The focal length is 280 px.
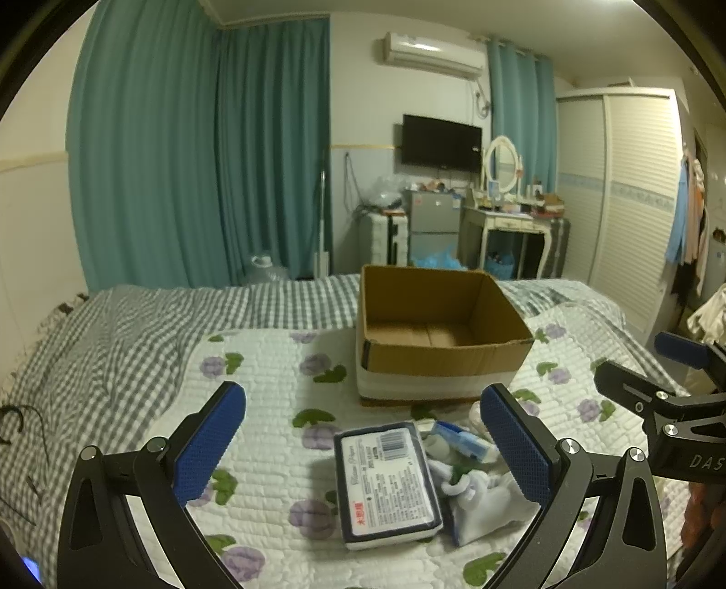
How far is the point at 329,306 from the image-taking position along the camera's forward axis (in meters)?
0.552

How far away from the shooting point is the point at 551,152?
83.53 inches

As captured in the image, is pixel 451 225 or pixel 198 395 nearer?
pixel 198 395

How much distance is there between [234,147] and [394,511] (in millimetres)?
2373

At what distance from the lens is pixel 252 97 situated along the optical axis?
1.726m

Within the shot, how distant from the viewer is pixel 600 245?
1.826 meters

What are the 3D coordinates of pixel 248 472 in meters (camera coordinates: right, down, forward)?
(-0.124, 0.190, 0.241)

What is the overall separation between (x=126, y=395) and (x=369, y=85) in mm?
2414

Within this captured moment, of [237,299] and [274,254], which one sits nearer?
[237,299]

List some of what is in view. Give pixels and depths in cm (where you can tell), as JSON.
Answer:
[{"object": "black cable", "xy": [17, 423]}, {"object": "grey checked cover", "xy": [136, 336], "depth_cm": 37.7}, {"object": "empty cardboard box", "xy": [437, 341]}, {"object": "tissue pack", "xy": [387, 487], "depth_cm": 19.6}, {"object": "blue-and-white packet", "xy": [460, 439], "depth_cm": 24.4}]

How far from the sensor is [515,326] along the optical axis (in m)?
0.352

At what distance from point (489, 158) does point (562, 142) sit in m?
1.003

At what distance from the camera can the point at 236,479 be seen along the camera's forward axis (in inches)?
9.03

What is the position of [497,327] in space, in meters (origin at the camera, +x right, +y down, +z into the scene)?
(0.208, 0.049, 0.398)

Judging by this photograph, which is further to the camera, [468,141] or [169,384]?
[468,141]

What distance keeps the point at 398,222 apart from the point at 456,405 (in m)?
1.648

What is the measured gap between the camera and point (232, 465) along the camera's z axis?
24.4cm

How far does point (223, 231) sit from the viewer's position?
2.034 m
